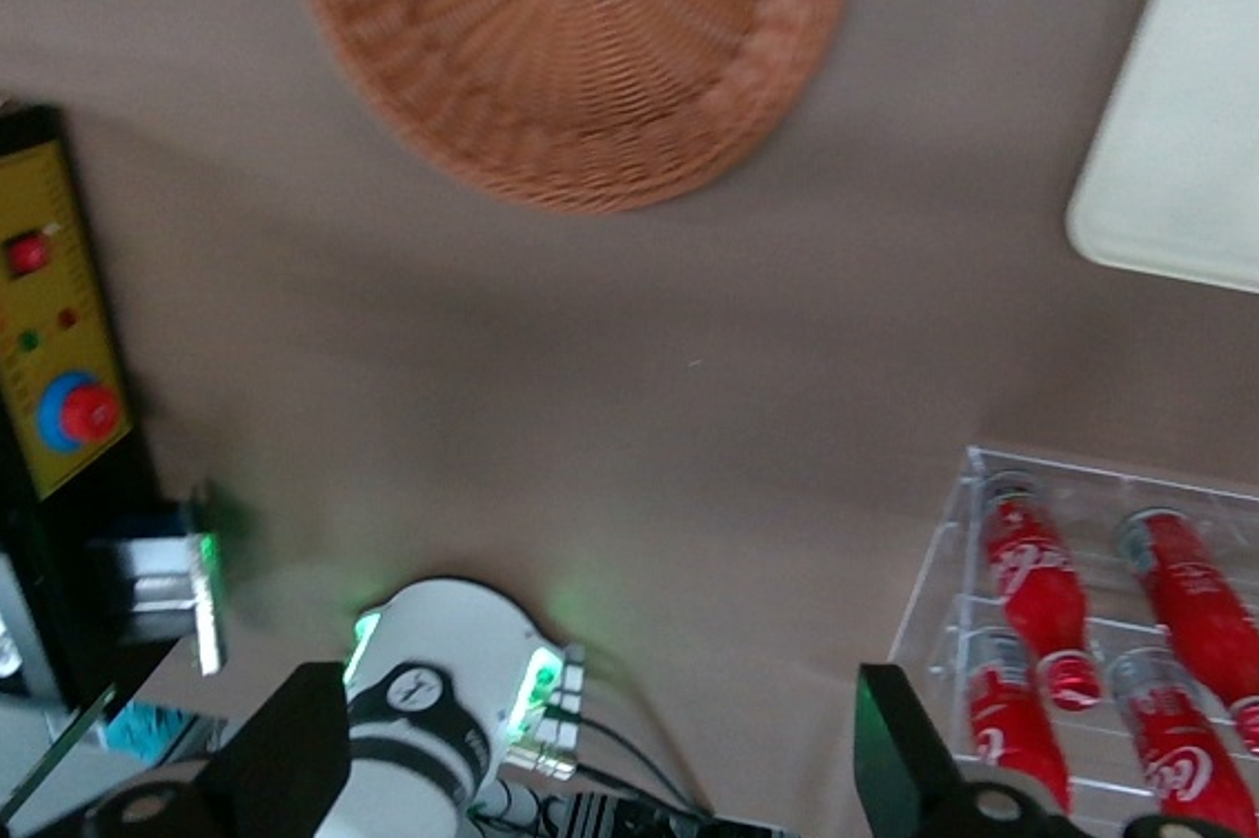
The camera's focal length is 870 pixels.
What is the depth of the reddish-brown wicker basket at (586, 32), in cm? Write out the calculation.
Real size ≈ 27.7 cm
Edges: (328, 34), (830, 34)
Apparent size = 830 - 328 = 502 px
Depth = focal length · real size / apparent size = 870 · 27.7 / 502 = 48.0 cm
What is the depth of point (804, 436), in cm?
62.8
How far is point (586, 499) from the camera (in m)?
0.683
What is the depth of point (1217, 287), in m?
0.536
